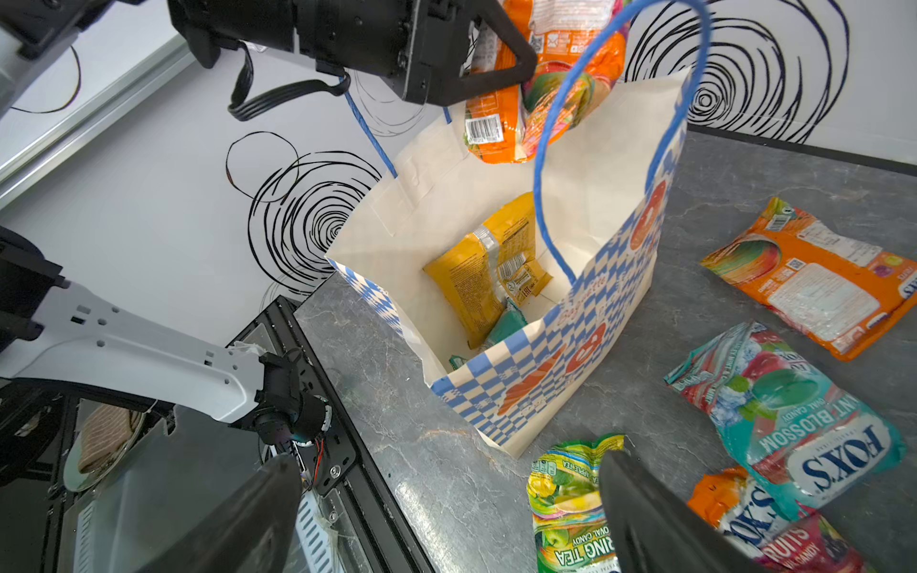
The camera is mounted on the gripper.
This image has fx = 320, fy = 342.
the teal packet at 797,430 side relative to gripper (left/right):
right
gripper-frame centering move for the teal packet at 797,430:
31cm right; 14cm down
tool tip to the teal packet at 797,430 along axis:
13cm
